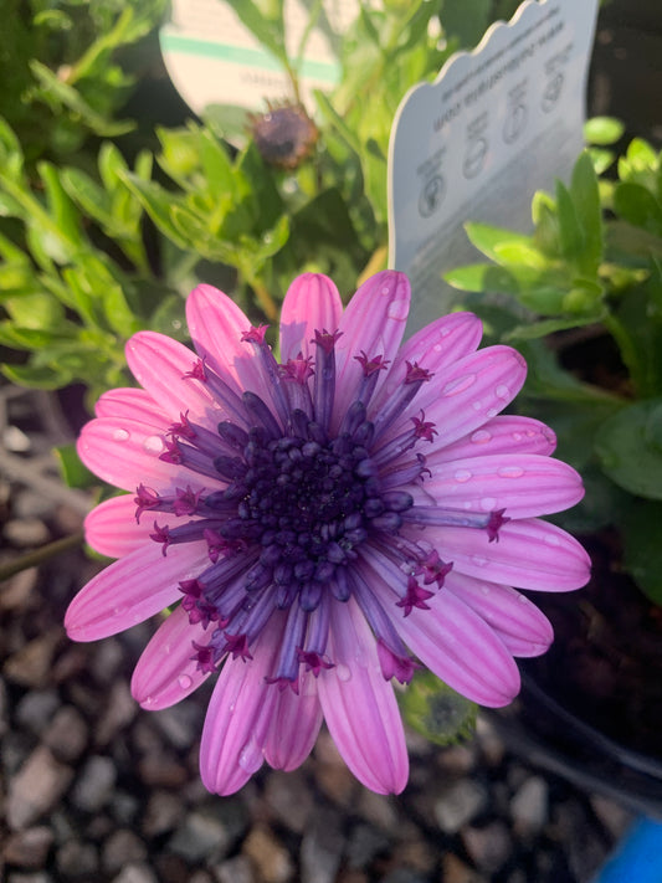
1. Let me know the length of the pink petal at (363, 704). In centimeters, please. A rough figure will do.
about 2 cm
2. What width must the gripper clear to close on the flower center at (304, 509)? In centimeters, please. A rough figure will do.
about 4 cm
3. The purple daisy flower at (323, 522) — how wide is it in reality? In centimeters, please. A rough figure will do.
about 6 cm
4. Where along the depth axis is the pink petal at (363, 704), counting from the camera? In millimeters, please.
about 140 mm
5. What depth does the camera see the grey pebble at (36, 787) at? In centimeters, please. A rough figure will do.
about 22 cm
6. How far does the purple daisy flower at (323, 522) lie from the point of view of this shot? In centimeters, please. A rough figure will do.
about 15 cm
